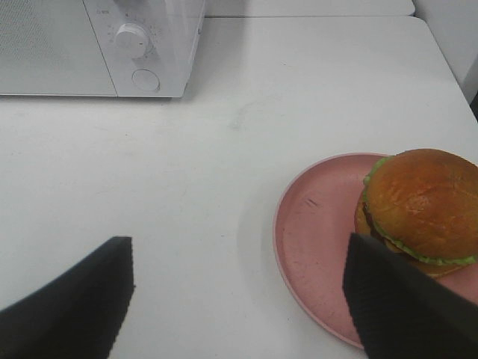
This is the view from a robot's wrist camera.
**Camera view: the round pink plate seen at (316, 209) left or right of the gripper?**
Right

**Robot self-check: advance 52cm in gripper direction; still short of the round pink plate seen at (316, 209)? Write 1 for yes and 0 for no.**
0

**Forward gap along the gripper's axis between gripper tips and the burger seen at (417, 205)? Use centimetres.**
16.1cm

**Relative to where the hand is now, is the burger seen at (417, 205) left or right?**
Right

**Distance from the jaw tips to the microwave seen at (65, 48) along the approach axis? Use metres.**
0.396m

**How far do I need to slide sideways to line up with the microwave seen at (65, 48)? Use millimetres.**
Left: 210mm

